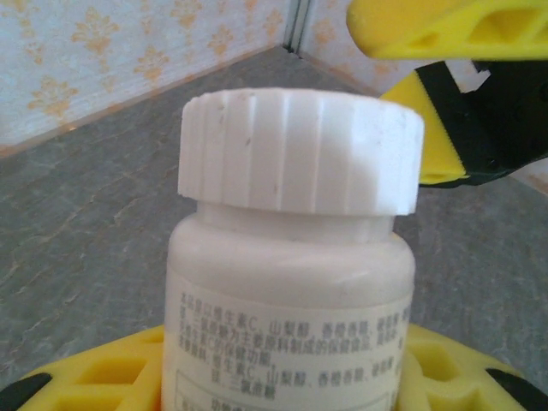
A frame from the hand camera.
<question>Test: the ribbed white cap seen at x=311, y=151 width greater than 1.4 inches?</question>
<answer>No</answer>
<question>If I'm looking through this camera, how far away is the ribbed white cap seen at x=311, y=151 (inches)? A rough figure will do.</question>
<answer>Approximately 2 inches</answer>
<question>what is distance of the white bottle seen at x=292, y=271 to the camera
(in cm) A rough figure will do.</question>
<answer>Approximately 5 centimeters</answer>
